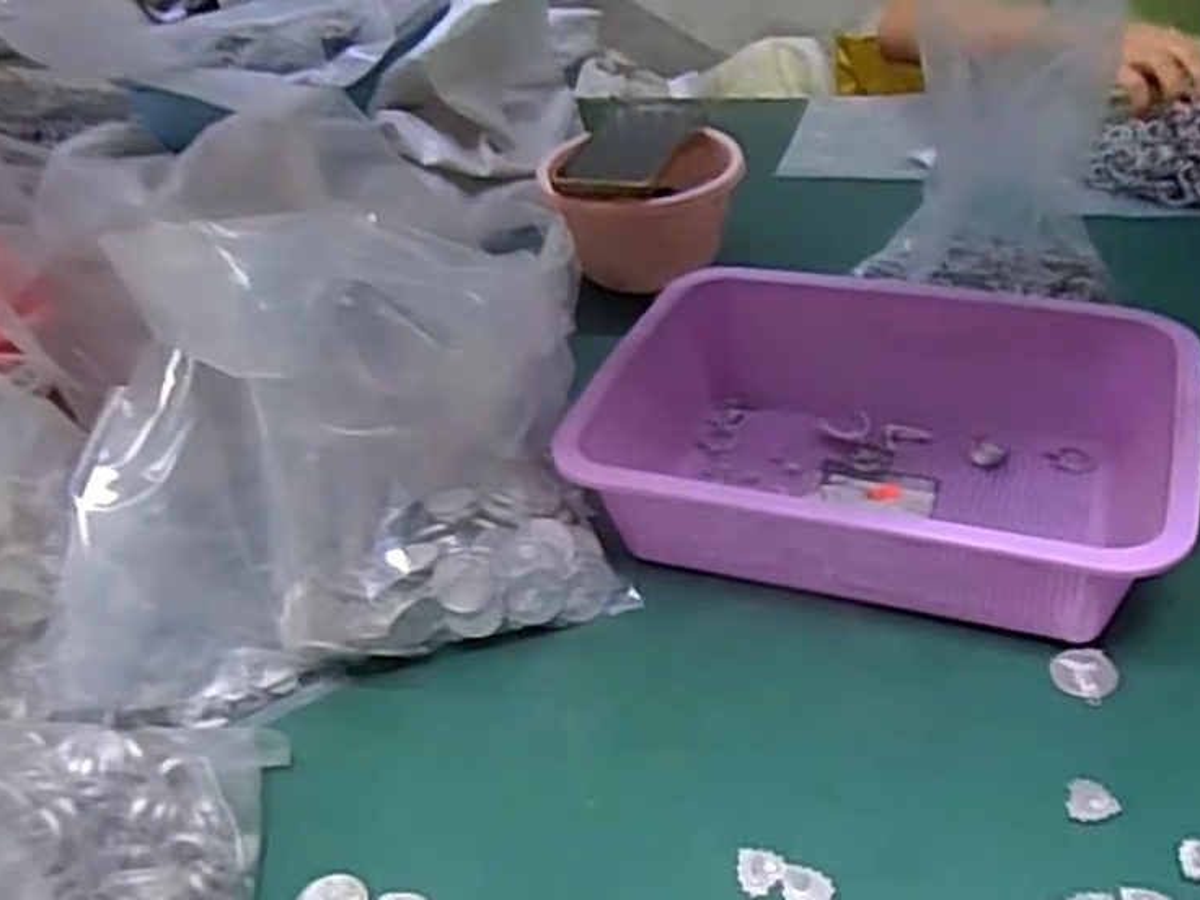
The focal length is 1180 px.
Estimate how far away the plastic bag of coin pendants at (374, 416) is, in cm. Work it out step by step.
Endpoints: (227, 116), (227, 719)
Physical span ≈ 27.8 cm
Span in the image = 719 − 116 = 603 px
Depth = focal length × physical span / span in the image = 1180 × 27.8 / 603 = 54.4 cm
